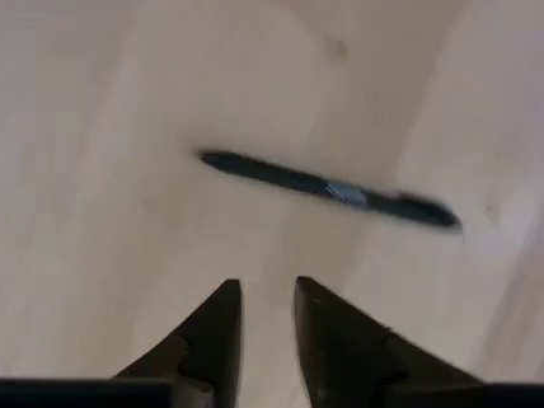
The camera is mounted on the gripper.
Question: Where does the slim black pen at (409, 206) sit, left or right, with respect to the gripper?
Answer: I'm going with right.

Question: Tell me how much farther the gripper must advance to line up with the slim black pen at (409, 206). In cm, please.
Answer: The slim black pen at (409, 206): 10.7 centimeters.

